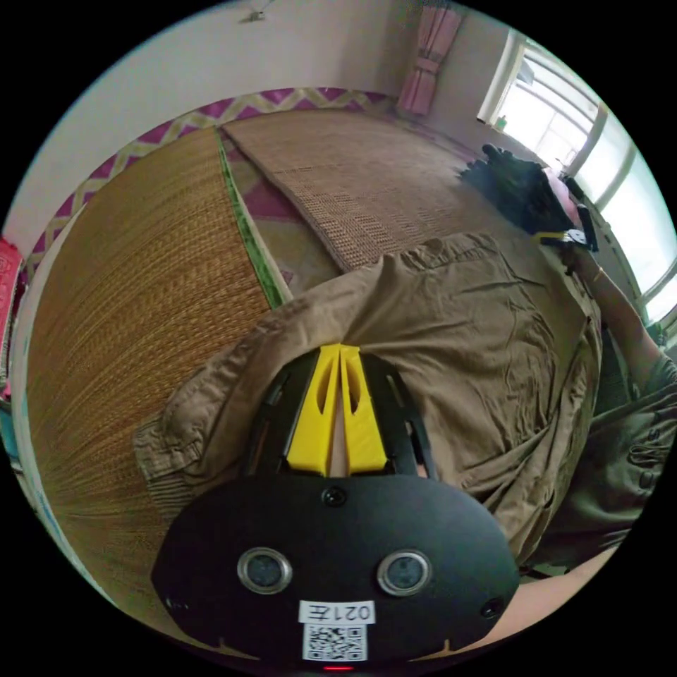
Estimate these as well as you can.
distance from camera to the surface at (x=400, y=212): 31 cm.
camera range to the surface at (x=183, y=230): 23 cm.
real distance the surface at (x=424, y=236) to the surface at (x=317, y=202): 19 cm.
viewer distance to the surface at (x=277, y=210): 28 cm.
depth at the surface at (x=338, y=206): 29 cm.
depth of the surface at (x=262, y=219): 27 cm.
the surface at (x=317, y=202) z distance from camera: 29 cm.
